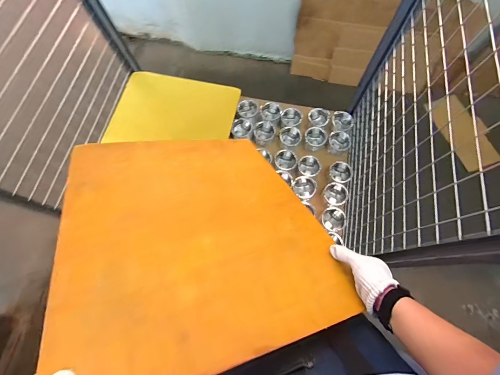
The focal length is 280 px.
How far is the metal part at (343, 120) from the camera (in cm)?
123.9
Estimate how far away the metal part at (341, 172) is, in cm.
115.2
